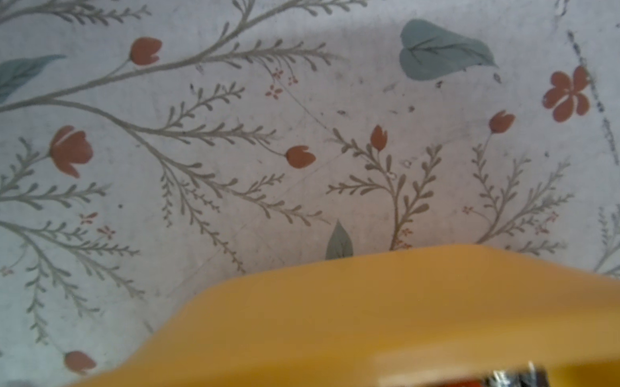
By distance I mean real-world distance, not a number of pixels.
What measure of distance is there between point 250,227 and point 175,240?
0.03 meters

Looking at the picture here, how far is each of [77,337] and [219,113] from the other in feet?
0.34

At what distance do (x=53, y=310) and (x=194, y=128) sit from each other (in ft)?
0.29

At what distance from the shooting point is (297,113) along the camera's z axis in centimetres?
10.0

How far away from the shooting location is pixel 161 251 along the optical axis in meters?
0.10

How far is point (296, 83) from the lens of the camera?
98mm

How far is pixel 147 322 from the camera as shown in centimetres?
10.4

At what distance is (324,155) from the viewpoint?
102mm

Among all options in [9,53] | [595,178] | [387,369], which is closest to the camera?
[387,369]

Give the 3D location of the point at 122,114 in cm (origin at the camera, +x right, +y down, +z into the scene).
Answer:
(-6.8, -2.7, 9.5)

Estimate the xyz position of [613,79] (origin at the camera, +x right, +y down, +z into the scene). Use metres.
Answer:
(0.113, -0.040, 0.106)

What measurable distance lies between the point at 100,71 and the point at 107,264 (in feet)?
0.22

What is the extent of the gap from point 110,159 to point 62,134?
0.061 feet

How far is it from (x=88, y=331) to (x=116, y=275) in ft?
0.09

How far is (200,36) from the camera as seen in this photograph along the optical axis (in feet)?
0.31

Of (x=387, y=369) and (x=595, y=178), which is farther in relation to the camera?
(x=595, y=178)

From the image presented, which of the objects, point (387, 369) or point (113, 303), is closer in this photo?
point (387, 369)

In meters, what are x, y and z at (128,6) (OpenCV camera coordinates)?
(-0.063, -0.061, 0.091)

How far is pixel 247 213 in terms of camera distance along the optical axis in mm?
102

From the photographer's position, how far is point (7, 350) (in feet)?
0.33

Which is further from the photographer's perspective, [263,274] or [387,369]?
[263,274]

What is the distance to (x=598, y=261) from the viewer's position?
0.11 m

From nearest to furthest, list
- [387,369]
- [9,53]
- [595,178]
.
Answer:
[387,369] → [9,53] → [595,178]
